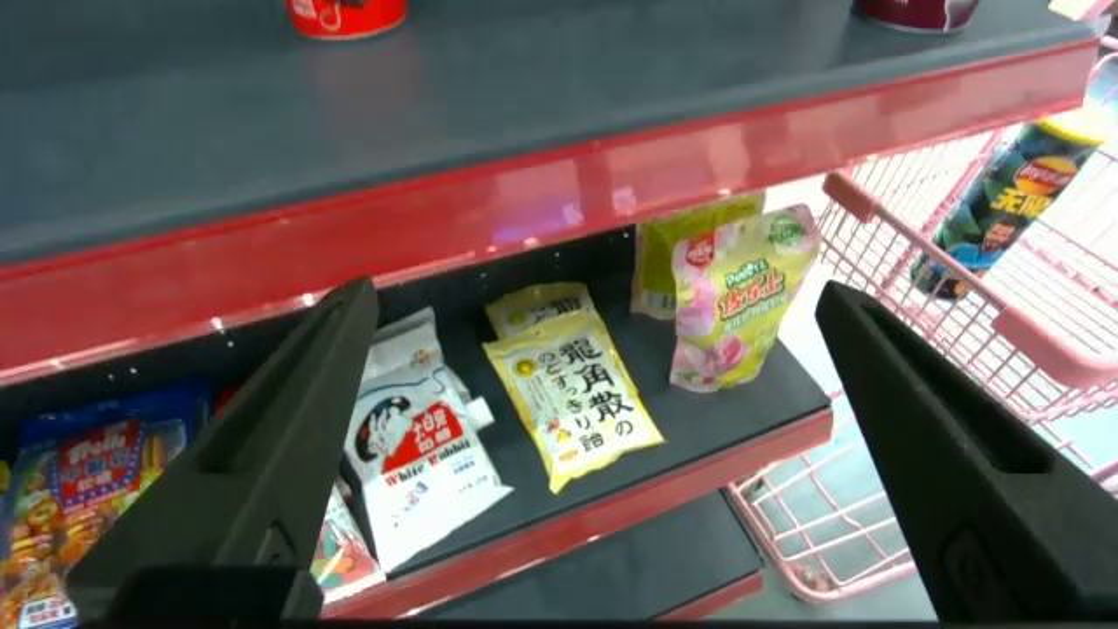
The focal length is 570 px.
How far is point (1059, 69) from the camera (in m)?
0.329
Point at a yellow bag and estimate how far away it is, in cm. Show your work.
Pixel: (556, 364)
Edges: (520, 418), (624, 368)
Apparent span = sqrt((624 - 520)^2 + (418 - 368)^2) = 115 px
Physical span: about 13.0 cm
Depth = focal length * physical span / apparent span = 570 * 13.0 / 115 = 64.4 cm
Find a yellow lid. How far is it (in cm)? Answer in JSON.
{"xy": [1080, 124], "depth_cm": 50.5}
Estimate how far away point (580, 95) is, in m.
0.264
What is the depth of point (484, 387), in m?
0.645
